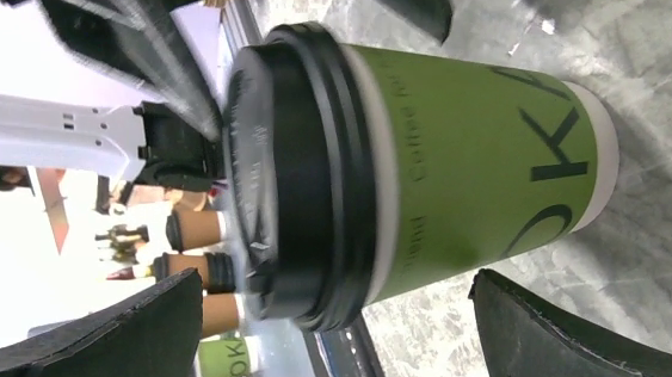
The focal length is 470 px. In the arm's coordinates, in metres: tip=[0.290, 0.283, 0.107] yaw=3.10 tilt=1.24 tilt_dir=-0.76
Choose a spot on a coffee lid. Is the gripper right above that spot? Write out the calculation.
Coffee lid: pixel (296, 138)
Going straight down, the gripper lands at: (560, 246)
Error right in the image ≈ 0.030 m, after correcting for the viewing angle (in raw pixels, the point is left of the landing spot)
Error up in the image ≈ 0.045 m
Image right, in the arm's axes = (cos(yaw), sin(yaw)) = (cos(3.10), sin(3.10)) = (-0.999, 0.042)
Image up, in the arm's axes = (-sin(yaw), cos(yaw)) = (-0.042, -0.999)
Move = error right * image right + error up * image up = 0.030 * (-0.999, 0.042) + 0.045 * (-0.042, -0.999) = (-0.032, -0.044) m
New position = tip + move = (0.290, 0.283) + (-0.032, -0.044) = (0.258, 0.239) m
Distance to move = sqrt((-0.032)^2 + (-0.044)^2) = 0.054 m
Lined up (within 0.02 m)? 0.054 >= 0.02, so no
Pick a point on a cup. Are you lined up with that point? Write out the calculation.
Cup: pixel (392, 172)
Going straight down, the gripper lands at: (560, 246)
Error right in the image ≈ 0.036 m, after correcting for the viewing angle (in raw pixels, the point is left of the landing spot)
Error up in the image ≈ 0.038 m
Image right, in the arm's axes = (cos(yaw), sin(yaw)) = (cos(3.10), sin(3.10)) = (-0.999, 0.042)
Image up, in the arm's axes = (-sin(yaw), cos(yaw)) = (-0.042, -0.999)
Move = error right * image right + error up * image up = 0.036 * (-0.999, 0.042) + 0.038 * (-0.042, -0.999) = (-0.038, -0.036) m
New position = tip + move = (0.290, 0.283) + (-0.038, -0.036) = (0.252, 0.247) m
Distance to move = sqrt((-0.038)^2 + (-0.036)^2) = 0.052 m
Lined up (within 0.02 m)? 0.052 >= 0.02, so no
